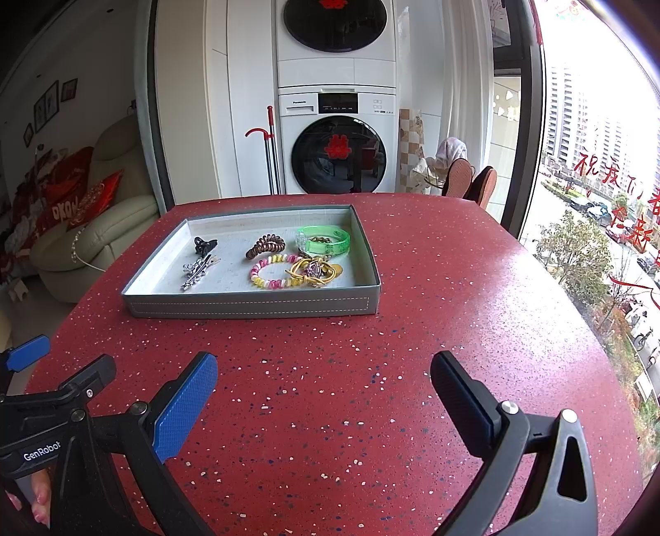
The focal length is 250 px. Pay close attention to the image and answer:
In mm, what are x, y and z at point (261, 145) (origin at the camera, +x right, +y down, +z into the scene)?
(-331, -730, 1195)

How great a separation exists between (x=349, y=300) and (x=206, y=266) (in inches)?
7.95

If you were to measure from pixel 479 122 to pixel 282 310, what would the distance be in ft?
4.02

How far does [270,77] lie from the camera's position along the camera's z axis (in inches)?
37.75

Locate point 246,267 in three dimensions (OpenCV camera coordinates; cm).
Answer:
(-9.9, -1.8, 31.8)

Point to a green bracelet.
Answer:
(324, 241)

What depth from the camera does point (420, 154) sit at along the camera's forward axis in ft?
4.03

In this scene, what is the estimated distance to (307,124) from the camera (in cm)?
110.5

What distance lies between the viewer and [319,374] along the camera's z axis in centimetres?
20.0

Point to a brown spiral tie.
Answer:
[265, 245]

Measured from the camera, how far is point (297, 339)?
23.0cm

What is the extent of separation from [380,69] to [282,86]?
0.50 metres

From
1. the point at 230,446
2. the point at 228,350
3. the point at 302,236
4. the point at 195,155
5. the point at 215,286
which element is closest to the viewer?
the point at 230,446

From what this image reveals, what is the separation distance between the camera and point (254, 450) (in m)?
0.15

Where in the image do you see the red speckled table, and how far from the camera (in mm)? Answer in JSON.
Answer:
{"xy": [474, 288], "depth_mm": 276}

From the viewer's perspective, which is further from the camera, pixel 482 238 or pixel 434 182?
pixel 434 182

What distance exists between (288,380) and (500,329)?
22.2 centimetres

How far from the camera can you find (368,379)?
0.19 metres

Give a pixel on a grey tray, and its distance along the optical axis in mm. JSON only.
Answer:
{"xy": [251, 306], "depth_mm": 238}

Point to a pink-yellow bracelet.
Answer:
[269, 270]

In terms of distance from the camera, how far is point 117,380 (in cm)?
17.9

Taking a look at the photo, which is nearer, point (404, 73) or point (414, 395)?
point (414, 395)

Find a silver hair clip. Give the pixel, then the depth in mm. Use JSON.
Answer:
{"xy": [199, 270], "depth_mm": 306}
